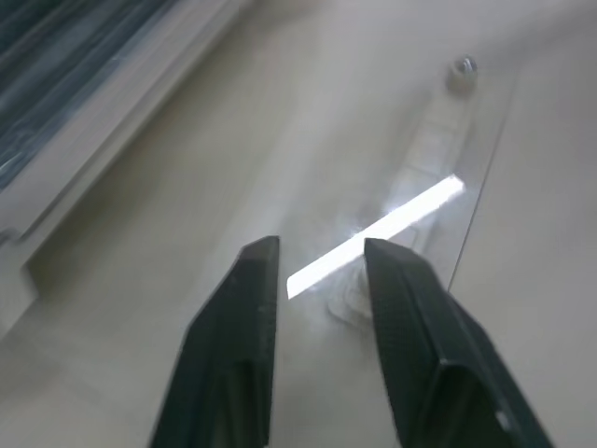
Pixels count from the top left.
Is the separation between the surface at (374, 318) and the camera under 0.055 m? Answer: No.
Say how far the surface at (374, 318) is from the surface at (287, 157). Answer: About 0.084 m.
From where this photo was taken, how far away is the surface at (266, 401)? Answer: About 0.065 m.
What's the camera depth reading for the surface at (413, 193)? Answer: About 0.136 m.
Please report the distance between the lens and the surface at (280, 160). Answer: About 0.149 m.
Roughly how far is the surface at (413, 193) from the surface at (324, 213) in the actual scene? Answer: About 0.034 m.
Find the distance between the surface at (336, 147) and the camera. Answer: About 0.150 m.
